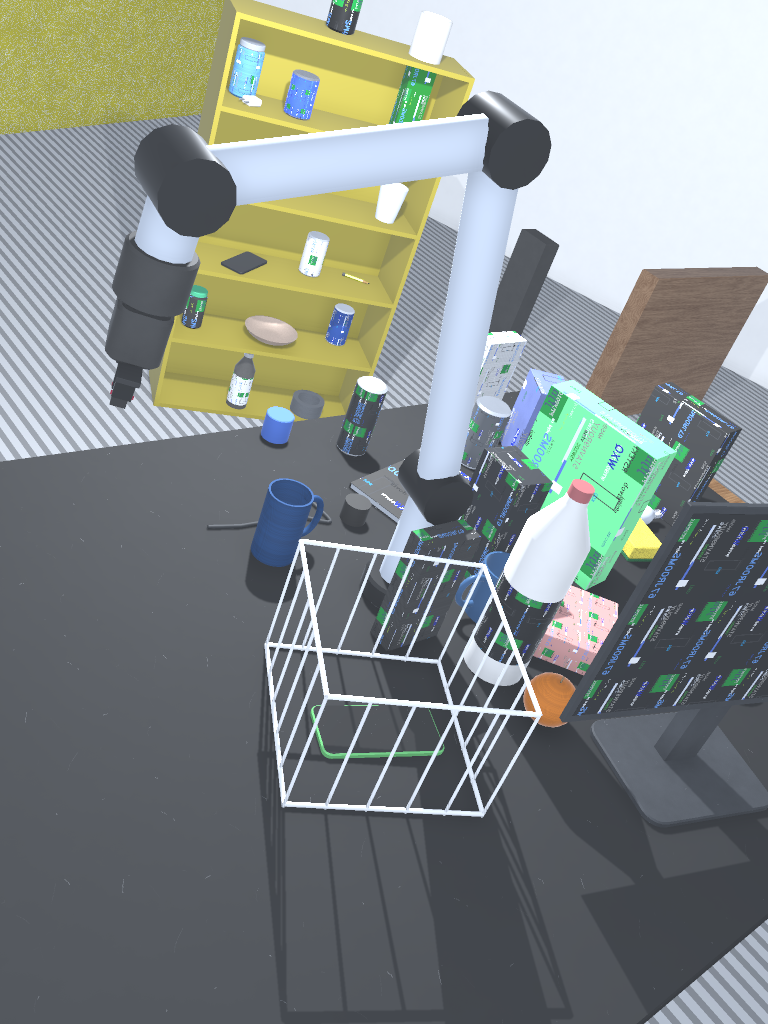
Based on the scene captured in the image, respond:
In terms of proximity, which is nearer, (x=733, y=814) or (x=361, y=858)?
(x=361, y=858)

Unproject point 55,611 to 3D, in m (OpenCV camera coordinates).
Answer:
(-0.403, 0.122, 1.247)

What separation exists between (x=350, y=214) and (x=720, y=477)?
187.1 centimetres

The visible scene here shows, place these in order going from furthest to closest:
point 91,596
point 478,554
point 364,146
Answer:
point 478,554
point 91,596
point 364,146

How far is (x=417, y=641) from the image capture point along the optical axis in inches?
55.51

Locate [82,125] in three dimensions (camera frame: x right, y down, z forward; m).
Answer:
(-1.445, -1.853, 4.875)

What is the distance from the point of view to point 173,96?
533.1cm

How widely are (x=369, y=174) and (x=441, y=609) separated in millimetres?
620

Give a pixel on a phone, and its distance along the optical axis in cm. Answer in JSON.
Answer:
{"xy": [375, 731], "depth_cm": 124.0}

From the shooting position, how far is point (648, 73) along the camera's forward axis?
462.5 cm

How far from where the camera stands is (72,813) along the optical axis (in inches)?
40.66

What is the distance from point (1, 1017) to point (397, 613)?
2.171ft

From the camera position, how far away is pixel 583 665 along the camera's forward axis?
145.5 centimetres

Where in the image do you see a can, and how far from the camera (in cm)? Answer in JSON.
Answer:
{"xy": [484, 428], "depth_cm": 178.8}

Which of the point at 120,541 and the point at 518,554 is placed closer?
the point at 518,554

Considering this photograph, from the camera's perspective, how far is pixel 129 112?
510.8cm

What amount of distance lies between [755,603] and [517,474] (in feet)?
1.362

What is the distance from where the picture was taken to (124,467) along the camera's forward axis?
4.999ft

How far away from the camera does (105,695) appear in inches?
45.95
